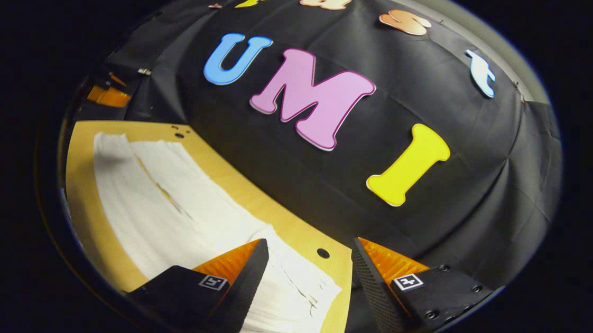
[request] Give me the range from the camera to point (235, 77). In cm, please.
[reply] ~56.6 centimetres.
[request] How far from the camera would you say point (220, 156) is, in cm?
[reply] ~73.9 centimetres.
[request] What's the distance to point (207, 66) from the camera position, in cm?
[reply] ~56.2 centimetres.
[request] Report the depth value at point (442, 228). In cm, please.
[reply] ~43.9 centimetres.
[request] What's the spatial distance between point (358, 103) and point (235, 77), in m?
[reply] ~0.489 metres.
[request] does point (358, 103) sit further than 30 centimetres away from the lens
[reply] Yes.
